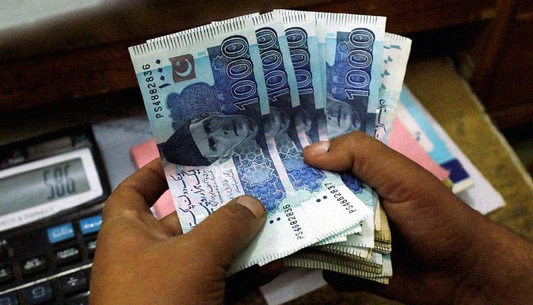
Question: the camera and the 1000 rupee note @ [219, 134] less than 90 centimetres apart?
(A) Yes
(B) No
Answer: A

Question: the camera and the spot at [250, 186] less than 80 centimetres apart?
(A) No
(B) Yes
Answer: B

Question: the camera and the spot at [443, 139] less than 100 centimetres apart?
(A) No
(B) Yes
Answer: B

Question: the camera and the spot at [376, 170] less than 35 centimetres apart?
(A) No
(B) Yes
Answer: A

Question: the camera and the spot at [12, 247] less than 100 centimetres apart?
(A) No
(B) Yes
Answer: B

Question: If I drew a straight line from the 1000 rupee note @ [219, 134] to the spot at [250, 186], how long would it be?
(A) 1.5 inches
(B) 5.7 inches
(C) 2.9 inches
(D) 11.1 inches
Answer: A

